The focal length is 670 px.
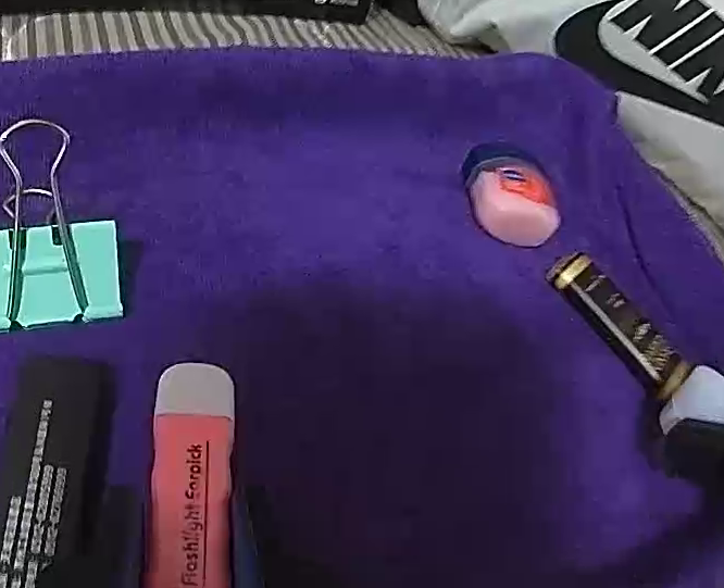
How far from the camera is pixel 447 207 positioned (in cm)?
24.9

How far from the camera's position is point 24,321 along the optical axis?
0.16 metres

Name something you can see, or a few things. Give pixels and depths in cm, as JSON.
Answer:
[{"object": "black bar", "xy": [37, 485], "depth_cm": 12.6}, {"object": "pink flashlight pen", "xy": [189, 561], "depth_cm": 10.6}, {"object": "pink round case", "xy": [515, 202], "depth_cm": 23.9}, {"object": "purple towel", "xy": [303, 278], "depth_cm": 20.3}, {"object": "mint binder clip", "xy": [42, 278], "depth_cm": 15.7}, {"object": "grey Nike bag", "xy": [695, 61], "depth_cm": 29.1}]

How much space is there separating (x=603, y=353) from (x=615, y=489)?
53 mm

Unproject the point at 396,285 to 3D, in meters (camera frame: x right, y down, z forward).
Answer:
(0.011, -0.003, 0.215)

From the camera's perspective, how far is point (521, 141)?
0.926 feet

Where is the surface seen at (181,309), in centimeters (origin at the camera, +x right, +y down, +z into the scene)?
(-5.0, 0.4, 18.0)

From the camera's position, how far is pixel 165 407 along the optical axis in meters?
0.12

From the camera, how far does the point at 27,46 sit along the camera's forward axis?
242mm

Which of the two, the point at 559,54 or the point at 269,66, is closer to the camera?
the point at 269,66

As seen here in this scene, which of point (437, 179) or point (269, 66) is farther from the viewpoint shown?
point (437, 179)

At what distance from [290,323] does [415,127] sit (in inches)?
4.29

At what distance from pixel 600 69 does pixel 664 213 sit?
9.4 centimetres

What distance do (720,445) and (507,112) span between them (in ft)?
0.54

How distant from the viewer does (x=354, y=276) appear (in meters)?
0.21

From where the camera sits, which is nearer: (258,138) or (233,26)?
(258,138)

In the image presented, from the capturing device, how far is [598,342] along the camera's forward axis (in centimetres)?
23.5

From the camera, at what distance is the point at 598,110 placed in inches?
10.97
